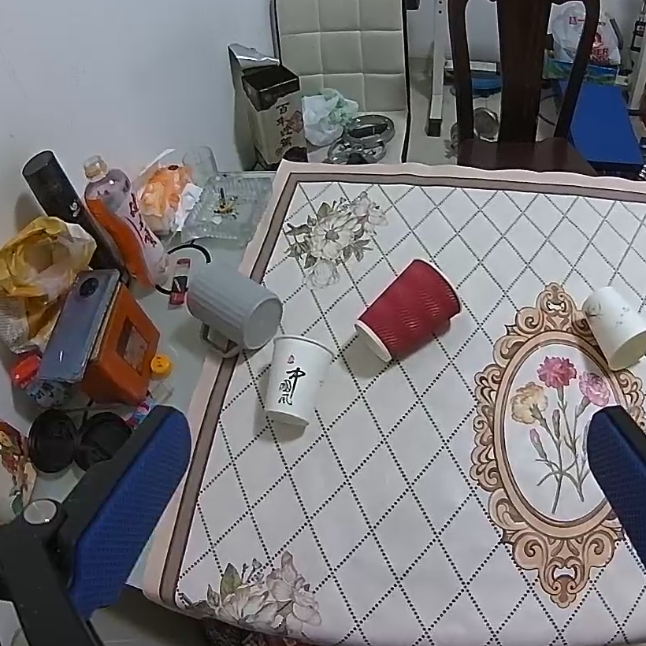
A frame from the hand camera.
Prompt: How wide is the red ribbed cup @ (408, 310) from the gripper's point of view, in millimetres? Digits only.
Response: 121

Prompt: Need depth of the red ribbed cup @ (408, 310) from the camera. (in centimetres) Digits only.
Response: 56.9

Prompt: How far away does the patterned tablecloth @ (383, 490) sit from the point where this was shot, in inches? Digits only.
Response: 19.5

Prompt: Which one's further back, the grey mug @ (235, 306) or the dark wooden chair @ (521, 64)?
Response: dark wooden chair

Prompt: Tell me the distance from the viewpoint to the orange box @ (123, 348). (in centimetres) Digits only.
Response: 54.2

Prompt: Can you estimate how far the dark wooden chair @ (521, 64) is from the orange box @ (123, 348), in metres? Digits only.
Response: 1.219

